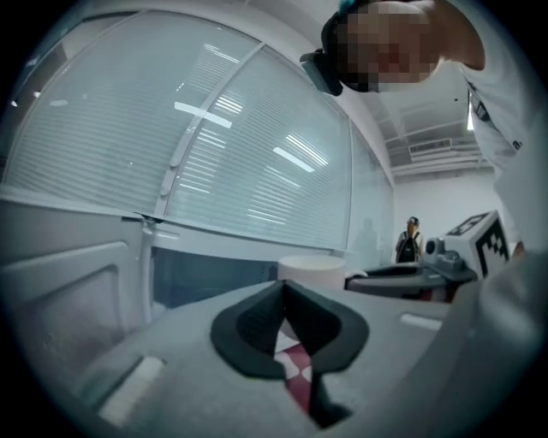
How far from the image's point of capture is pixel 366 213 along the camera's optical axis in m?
1.351

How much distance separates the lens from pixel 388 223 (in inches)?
81.40

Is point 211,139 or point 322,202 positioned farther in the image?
point 322,202

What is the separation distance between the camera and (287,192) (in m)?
0.686

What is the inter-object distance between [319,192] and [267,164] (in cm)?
42.1

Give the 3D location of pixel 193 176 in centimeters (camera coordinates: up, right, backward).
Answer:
(15.6, -30.7, -41.6)

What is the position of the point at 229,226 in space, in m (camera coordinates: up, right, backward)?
(-0.030, -0.193, -0.508)

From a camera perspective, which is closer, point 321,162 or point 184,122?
point 184,122

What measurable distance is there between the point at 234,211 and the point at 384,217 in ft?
7.952

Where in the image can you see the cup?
(312,269)

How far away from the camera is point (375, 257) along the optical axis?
161.1 centimetres

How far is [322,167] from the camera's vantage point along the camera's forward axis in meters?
0.867

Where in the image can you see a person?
(412,239)

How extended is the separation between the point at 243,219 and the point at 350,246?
41.04 inches

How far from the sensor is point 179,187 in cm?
39.0

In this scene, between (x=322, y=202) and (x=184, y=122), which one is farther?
(x=322, y=202)

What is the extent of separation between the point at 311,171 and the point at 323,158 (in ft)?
0.651

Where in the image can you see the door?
[68, 294]

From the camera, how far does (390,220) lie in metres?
2.178

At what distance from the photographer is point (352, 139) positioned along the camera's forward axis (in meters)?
1.189
